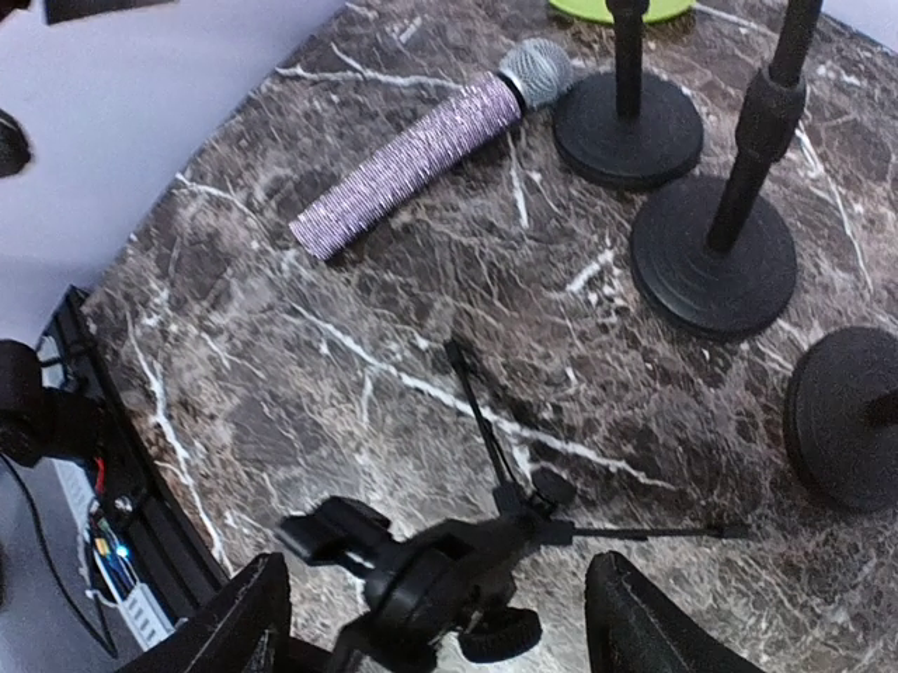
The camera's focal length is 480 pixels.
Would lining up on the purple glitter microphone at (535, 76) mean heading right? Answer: Yes
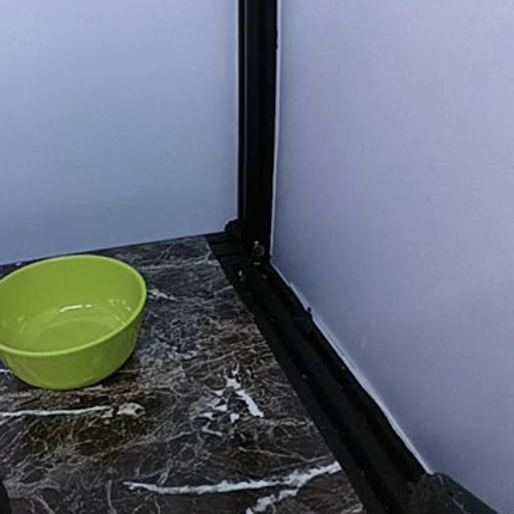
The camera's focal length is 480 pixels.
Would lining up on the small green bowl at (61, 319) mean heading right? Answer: No
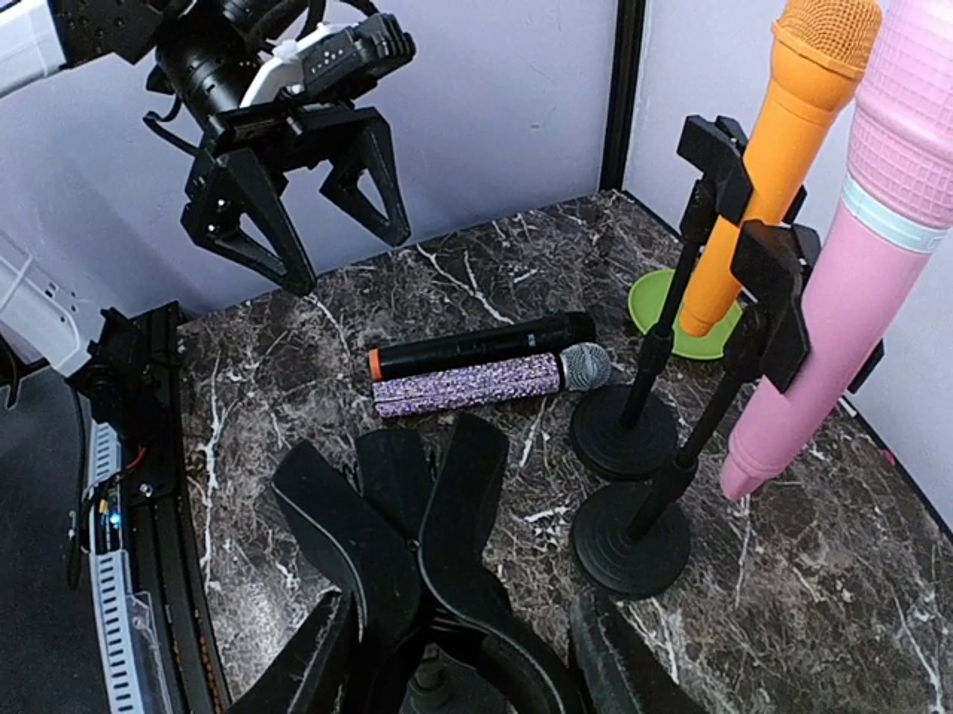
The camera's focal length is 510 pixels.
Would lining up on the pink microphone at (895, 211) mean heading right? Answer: Yes
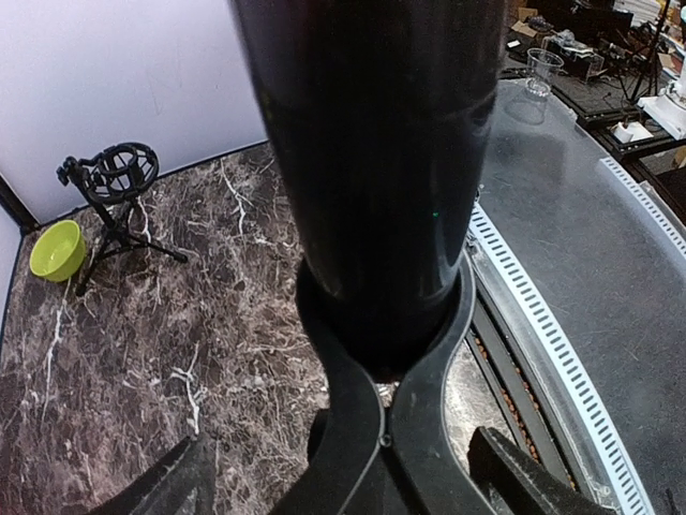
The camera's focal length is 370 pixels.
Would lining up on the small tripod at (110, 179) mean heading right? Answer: No
